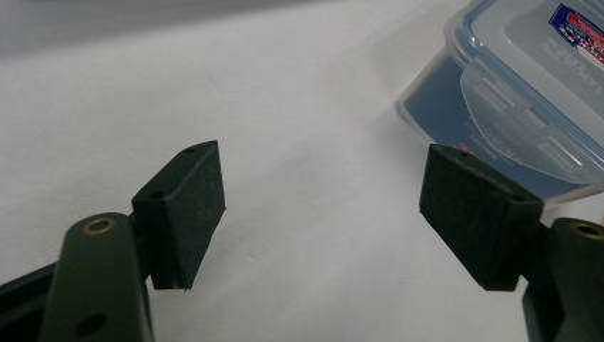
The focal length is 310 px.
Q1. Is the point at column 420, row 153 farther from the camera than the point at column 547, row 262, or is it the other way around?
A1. point at column 420, row 153

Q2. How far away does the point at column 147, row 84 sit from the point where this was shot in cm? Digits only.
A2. 16.2

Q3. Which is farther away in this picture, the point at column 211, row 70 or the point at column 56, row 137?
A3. point at column 211, row 70

